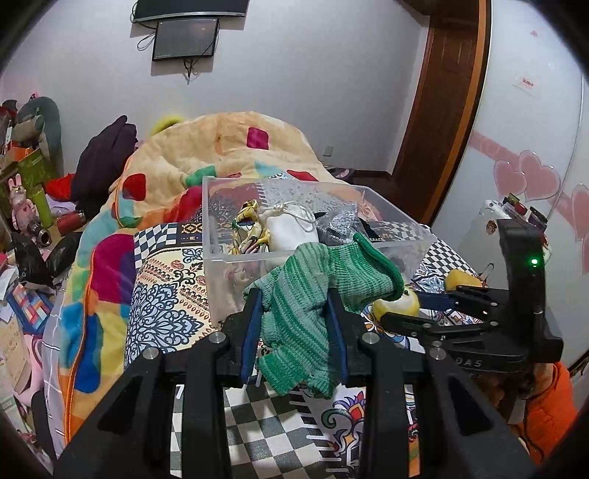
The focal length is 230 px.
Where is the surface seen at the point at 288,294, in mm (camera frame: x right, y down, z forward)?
(-3, 28, 112)

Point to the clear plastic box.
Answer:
(221,254)

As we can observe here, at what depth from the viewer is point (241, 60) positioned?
1143mm

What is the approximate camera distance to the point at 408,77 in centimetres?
165.0

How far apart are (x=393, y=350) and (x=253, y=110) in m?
1.70

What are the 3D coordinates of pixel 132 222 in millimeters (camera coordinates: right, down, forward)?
(-415, -40, 468)

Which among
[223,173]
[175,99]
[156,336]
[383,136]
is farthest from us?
[383,136]

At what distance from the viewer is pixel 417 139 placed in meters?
1.88

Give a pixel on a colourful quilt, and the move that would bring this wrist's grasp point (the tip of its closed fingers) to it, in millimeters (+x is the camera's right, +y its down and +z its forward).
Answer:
[154,173], offset (-422, -229, 435)

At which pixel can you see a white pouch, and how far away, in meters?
(291,228), 0.210 meters

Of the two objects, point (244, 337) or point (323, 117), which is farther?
point (323, 117)

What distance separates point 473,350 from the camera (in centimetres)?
10.3

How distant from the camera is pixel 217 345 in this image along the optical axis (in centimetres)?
7.1

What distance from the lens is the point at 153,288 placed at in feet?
0.64

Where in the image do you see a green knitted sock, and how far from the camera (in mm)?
[313,295], 113 mm

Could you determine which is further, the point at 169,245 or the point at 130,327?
the point at 169,245

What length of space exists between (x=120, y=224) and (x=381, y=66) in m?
2.22

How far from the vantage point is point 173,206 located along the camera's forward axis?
48.7 centimetres

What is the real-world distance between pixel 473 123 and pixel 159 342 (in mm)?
1557

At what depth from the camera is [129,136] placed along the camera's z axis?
64.7cm

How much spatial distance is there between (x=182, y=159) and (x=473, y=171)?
145.4 cm
